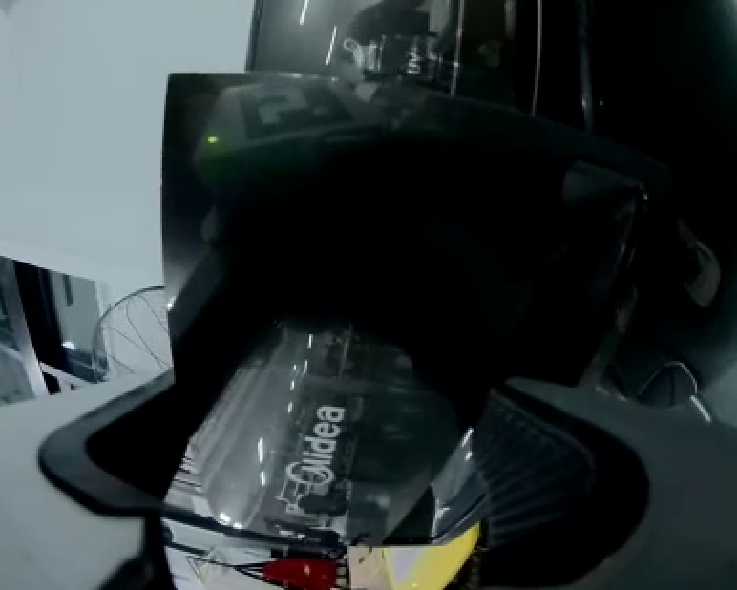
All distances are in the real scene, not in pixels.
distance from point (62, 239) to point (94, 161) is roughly 38.6 cm
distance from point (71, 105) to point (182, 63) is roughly 50.1 cm
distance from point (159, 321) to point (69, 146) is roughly 81.2 cm
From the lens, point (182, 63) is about 62.0 cm away.
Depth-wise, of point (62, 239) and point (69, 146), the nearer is point (69, 146).
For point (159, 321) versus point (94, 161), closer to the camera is point (94, 161).
